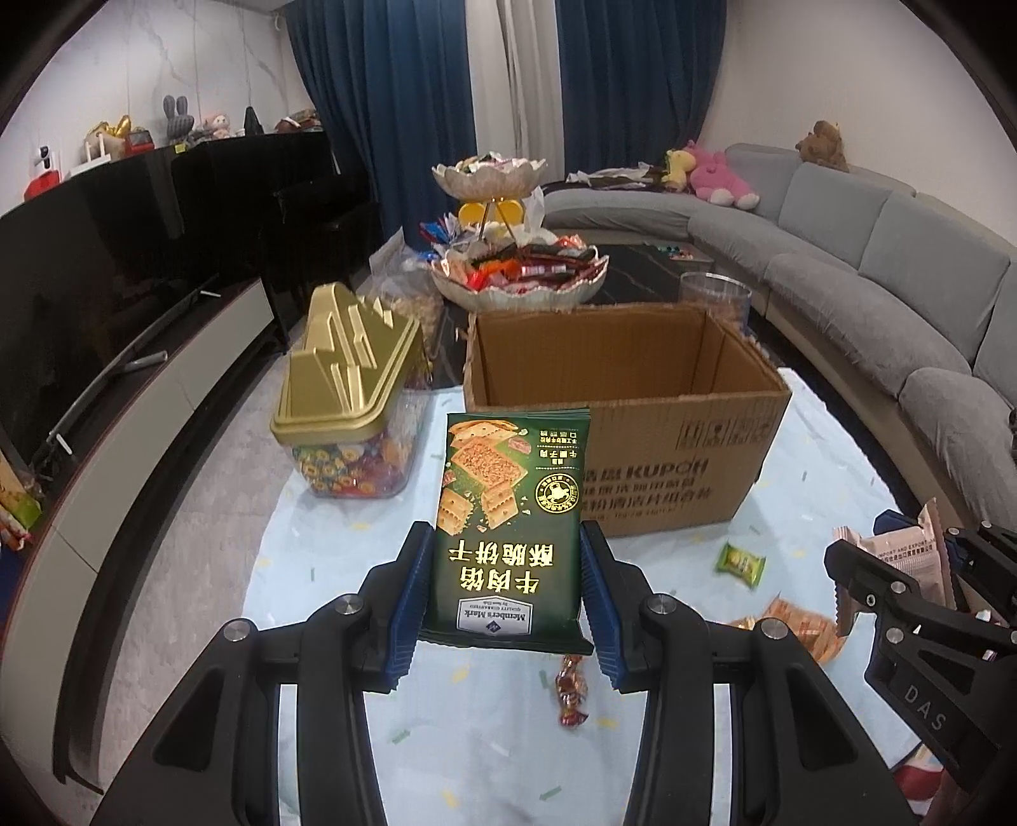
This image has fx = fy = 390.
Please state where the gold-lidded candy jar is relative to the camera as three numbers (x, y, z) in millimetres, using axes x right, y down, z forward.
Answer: (-135, -28, 324)
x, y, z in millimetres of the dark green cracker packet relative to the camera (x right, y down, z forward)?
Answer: (2, 27, 115)
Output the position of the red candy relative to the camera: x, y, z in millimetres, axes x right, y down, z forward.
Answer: (46, 173, 219)
